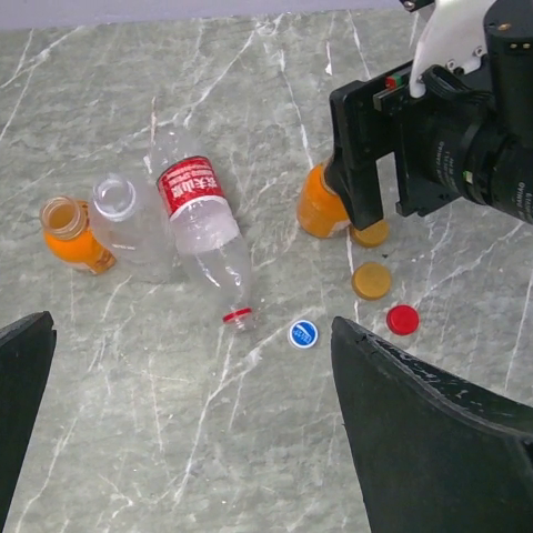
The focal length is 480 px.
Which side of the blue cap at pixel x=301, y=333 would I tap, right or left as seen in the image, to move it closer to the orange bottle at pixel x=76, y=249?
Right.

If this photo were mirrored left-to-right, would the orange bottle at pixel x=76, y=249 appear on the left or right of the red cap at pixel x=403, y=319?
Right.

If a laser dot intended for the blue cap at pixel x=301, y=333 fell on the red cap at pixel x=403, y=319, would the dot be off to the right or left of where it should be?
Right.

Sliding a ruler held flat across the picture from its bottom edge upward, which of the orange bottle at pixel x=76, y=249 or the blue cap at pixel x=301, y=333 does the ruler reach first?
The blue cap.

